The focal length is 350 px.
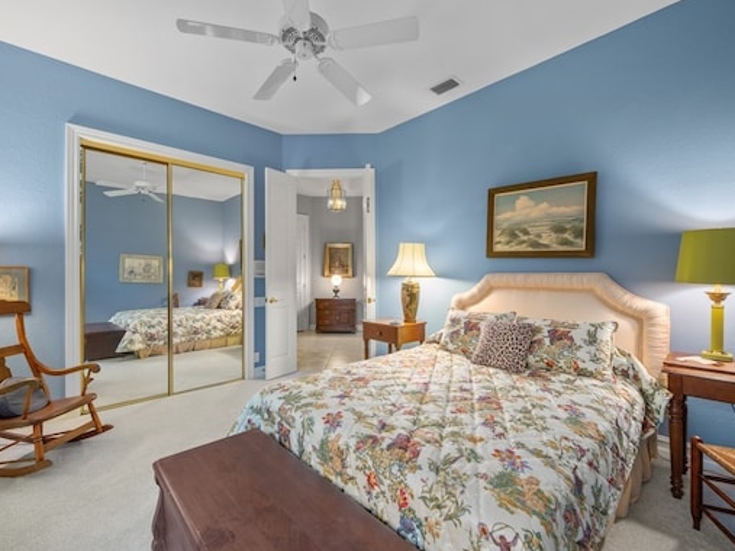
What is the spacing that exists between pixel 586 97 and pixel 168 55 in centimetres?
340

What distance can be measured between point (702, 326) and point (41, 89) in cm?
523

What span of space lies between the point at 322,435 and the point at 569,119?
306 centimetres

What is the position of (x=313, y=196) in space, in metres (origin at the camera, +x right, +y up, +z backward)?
(-1.18, 1.71, -7.68)

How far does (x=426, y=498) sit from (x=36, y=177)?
145 inches

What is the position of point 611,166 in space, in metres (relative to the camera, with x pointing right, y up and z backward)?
(1.84, 0.83, -2.74)

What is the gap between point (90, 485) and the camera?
80.7 inches

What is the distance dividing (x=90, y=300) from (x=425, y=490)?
340 cm

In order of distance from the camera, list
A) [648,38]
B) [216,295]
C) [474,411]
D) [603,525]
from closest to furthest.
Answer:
[603,525], [474,411], [648,38], [216,295]

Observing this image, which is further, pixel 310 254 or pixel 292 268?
pixel 310 254

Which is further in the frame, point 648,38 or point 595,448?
point 648,38

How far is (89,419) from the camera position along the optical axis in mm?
2970

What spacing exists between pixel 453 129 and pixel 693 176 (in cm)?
203

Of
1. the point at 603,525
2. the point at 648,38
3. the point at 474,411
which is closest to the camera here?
the point at 603,525

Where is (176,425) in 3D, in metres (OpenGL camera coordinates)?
(-1.62, -1.27, -2.90)

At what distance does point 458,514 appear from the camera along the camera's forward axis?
104 centimetres

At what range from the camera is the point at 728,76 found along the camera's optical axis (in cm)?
227

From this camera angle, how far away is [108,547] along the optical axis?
1592 mm

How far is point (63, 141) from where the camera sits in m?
2.94

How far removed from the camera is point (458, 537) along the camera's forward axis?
3.34 feet

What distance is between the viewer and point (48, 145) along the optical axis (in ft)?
9.42

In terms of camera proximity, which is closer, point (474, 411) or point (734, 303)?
point (474, 411)

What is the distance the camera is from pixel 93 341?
3172mm
